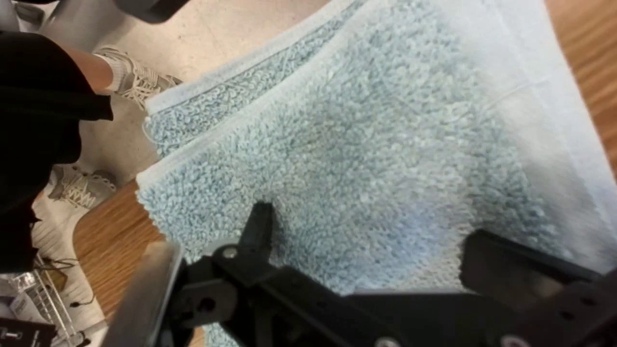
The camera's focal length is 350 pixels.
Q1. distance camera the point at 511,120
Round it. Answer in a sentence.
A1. Looking through the camera, the point at 511,120 is about 13cm away.

